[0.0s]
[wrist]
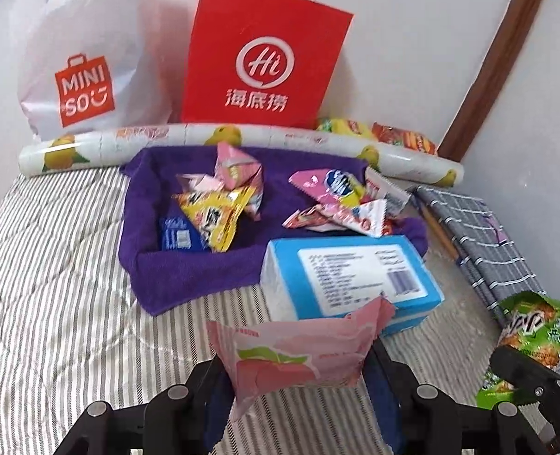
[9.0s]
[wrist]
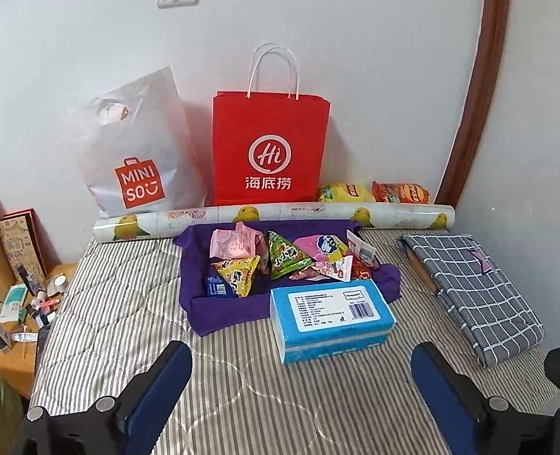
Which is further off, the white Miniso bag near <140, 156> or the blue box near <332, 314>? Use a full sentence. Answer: Out of the white Miniso bag near <140, 156> and the blue box near <332, 314>, the one further from the camera is the white Miniso bag.
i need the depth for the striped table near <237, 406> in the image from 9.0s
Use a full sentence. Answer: The camera sees the striped table near <237, 406> in the image from 9.0s at a depth of 0.282 m.
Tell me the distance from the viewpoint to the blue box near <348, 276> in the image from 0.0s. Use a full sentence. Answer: Looking through the camera, the blue box near <348, 276> in the image from 0.0s is about 0.224 m away.
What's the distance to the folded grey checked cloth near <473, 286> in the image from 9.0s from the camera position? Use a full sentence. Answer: The folded grey checked cloth near <473, 286> in the image from 9.0s has a depth from the camera of 0.463 m.
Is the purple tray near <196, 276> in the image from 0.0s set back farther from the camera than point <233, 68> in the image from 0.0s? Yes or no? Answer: no
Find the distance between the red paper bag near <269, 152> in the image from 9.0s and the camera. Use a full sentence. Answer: The depth at the red paper bag near <269, 152> in the image from 9.0s is 0.553 m.
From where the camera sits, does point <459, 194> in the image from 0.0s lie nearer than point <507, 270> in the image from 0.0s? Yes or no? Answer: no
